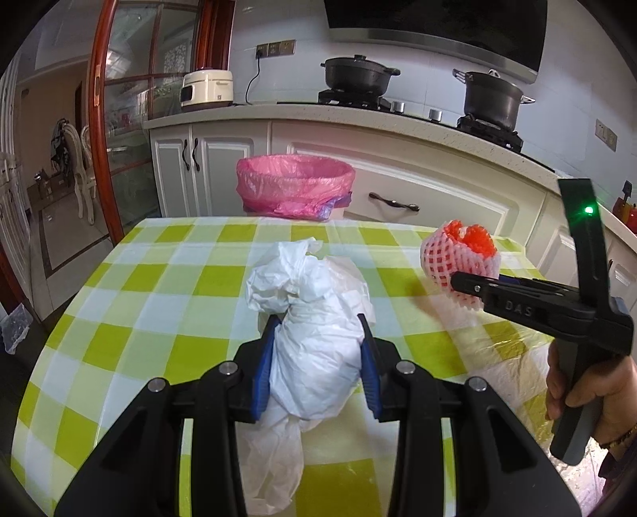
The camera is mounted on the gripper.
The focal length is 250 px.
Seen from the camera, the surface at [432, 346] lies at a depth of 21.9 cm.
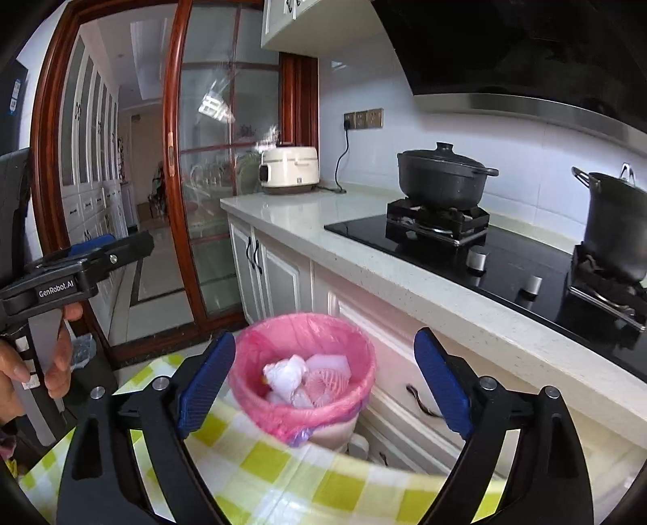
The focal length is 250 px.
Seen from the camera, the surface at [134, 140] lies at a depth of 333.8 cm.
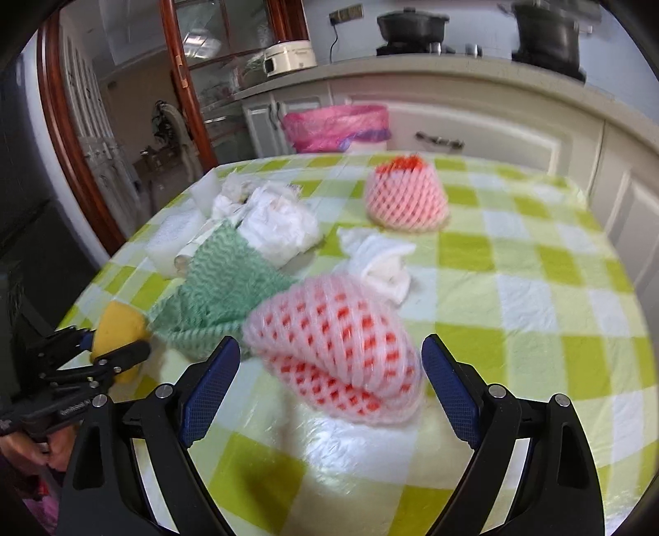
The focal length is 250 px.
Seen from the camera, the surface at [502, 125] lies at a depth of 35.7 cm.
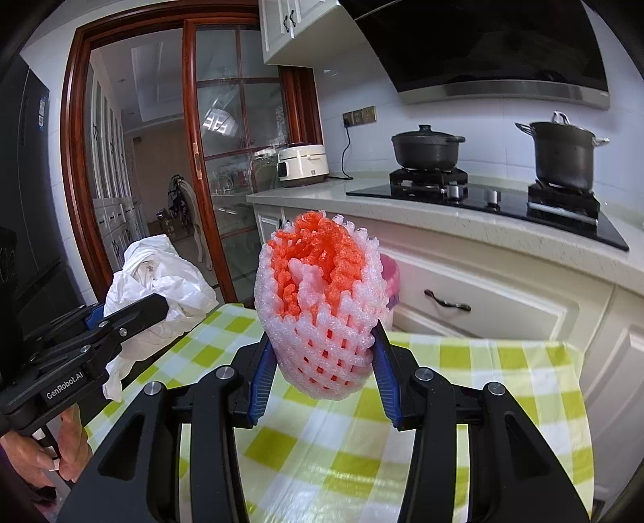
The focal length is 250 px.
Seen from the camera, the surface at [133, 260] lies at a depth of 13.9 cm.
